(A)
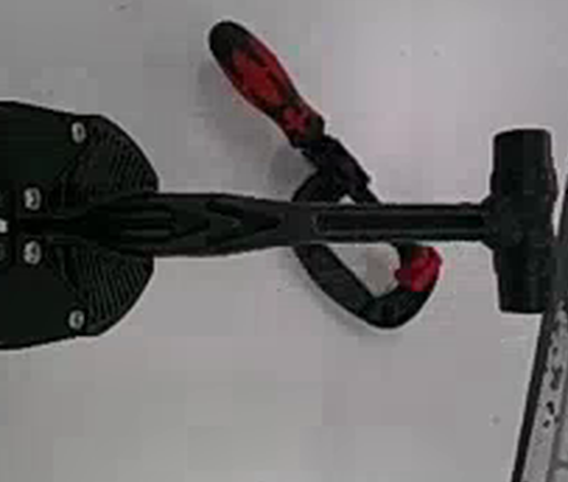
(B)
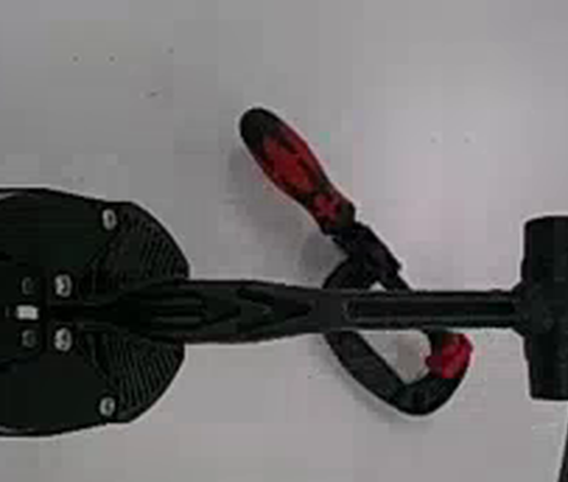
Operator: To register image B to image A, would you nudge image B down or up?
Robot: Up.
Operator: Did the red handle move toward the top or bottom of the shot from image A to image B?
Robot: Bottom.
